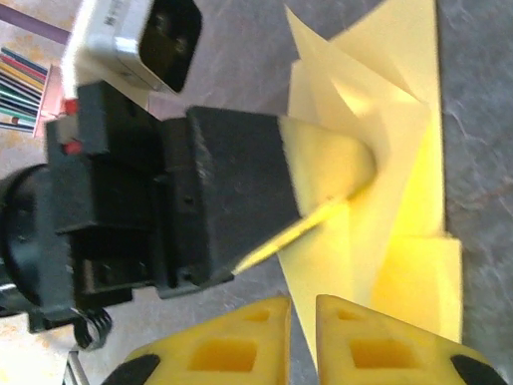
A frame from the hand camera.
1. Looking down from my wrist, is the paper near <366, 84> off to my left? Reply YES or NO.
NO
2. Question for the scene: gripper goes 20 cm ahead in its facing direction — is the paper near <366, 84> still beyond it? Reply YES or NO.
NO
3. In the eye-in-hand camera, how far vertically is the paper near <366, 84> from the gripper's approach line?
3.5 cm up
